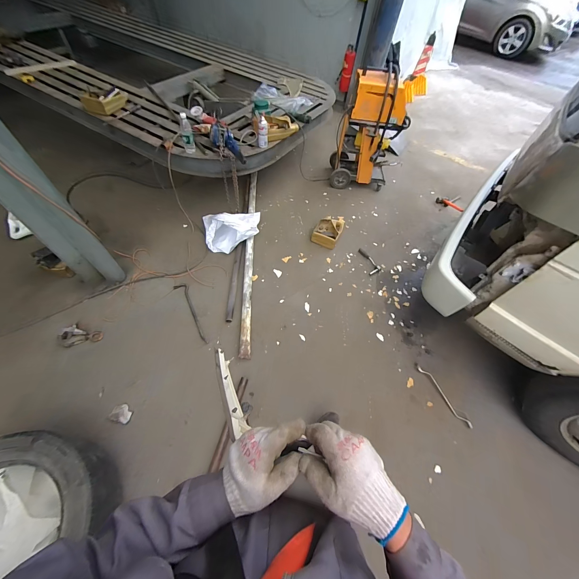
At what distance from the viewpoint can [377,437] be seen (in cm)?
134.4

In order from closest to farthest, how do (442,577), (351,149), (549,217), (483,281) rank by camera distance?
1. (442,577)
2. (549,217)
3. (483,281)
4. (351,149)

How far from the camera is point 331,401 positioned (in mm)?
1499

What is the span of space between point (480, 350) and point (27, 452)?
7.290ft

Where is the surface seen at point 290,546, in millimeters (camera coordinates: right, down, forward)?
(1, 288, 285)

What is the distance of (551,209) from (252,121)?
194.9 cm

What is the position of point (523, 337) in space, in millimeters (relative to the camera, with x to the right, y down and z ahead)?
(1001, 203, 1087)

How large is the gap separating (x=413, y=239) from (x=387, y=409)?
4.610 ft

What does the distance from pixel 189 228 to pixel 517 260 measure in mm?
2011

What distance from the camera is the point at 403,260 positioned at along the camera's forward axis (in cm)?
201.9

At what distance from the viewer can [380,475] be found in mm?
317

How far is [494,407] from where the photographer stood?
1412 mm

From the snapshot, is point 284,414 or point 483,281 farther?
point 284,414

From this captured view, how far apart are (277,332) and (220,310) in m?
0.389

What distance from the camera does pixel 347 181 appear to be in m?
2.451

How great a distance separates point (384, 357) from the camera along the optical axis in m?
1.568

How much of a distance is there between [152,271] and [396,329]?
171.5 centimetres

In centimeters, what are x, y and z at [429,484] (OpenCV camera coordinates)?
(69.1, 96.5, 125.7)

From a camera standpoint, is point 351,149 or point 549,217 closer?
point 549,217

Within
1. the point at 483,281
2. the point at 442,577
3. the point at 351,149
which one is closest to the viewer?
the point at 442,577

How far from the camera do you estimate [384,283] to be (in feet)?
6.189

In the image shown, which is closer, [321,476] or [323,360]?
[321,476]

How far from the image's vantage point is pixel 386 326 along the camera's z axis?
1698 millimetres
